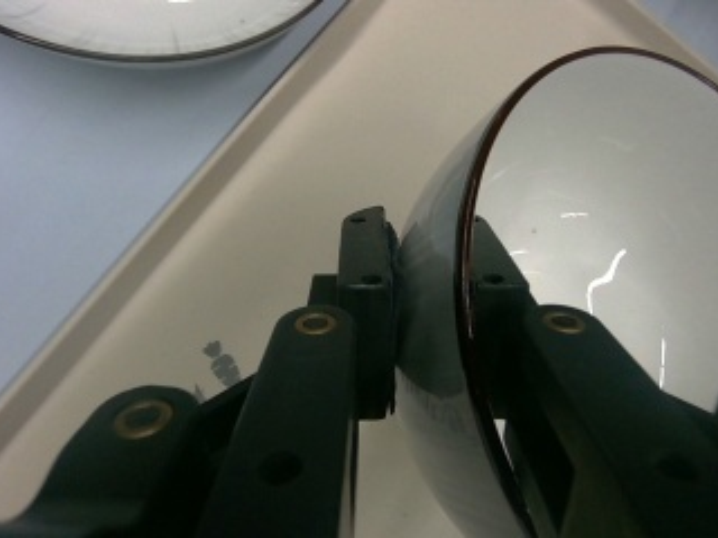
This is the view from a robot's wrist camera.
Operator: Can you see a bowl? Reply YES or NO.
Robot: YES
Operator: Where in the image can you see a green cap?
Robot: I can't find the green cap in this picture.
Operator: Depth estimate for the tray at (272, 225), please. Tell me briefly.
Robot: Depth: 0.188 m.
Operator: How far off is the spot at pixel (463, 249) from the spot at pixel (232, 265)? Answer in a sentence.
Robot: I'd say 0.118 m.
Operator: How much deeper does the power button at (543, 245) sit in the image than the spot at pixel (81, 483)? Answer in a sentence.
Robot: This image doesn't seem to have a power button in it.
